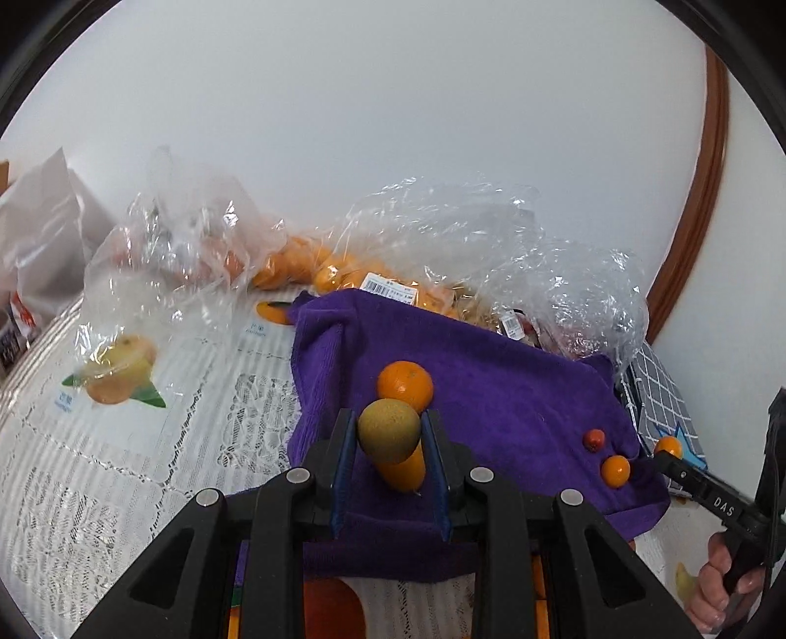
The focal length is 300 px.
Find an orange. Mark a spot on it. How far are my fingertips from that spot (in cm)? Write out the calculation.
Where the fingertips would meet: pixel (388, 419), depth ≈ 13.1 cm
Orange: pixel (407, 382), depth ≈ 20.0 cm
Forward = object depth - fingertip depth = 20.0 - 13.1 = 6.9 cm
Right of the fingertips ≈ 1.3 cm
Down from the fingertips ≈ -0.7 cm
Distance = √(forward² + right² + down²) = √(6.9² + 1.3² + (-0.7)²) = 7.1 cm
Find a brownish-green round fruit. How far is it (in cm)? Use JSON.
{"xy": [388, 424], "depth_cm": 10.9}
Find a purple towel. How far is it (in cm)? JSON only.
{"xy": [522, 404], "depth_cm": 26.7}
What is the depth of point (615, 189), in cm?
37.8
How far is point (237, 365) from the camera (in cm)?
19.8
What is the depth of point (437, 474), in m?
0.08
